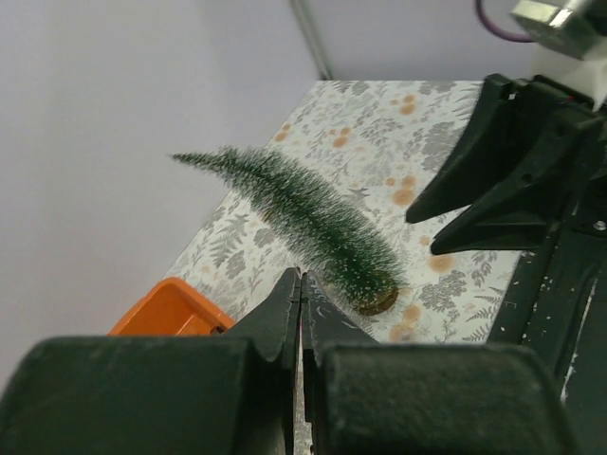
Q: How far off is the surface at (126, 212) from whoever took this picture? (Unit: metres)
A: 0.797 metres
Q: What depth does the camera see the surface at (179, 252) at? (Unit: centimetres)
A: 93.0 centimetres
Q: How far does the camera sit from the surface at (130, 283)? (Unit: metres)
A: 0.846 metres
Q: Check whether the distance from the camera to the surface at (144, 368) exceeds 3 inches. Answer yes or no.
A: no
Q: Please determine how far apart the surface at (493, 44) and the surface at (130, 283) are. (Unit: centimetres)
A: 97.8 centimetres
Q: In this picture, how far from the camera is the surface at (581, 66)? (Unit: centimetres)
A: 21.9 centimetres
